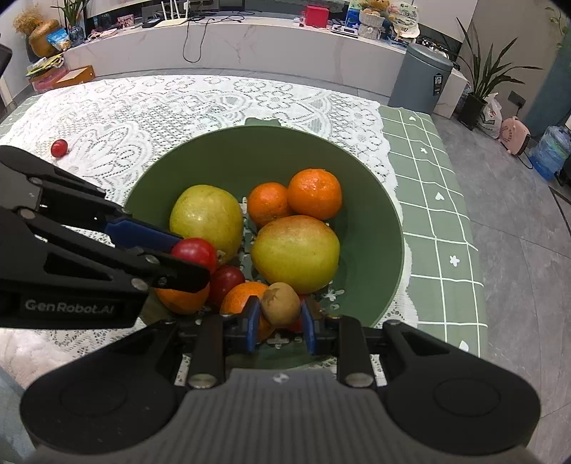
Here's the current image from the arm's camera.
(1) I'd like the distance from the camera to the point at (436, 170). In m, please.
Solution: roughly 0.35 metres
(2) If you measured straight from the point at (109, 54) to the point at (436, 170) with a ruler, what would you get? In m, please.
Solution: roughly 2.06 metres
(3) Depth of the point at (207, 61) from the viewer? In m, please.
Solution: roughly 1.31 metres
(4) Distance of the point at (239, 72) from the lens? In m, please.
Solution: roughly 1.33 metres
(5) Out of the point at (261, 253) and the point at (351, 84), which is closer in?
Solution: the point at (261, 253)
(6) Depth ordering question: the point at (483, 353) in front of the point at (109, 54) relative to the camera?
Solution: yes
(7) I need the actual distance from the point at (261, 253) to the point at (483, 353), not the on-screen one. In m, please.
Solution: roughly 0.25 metres
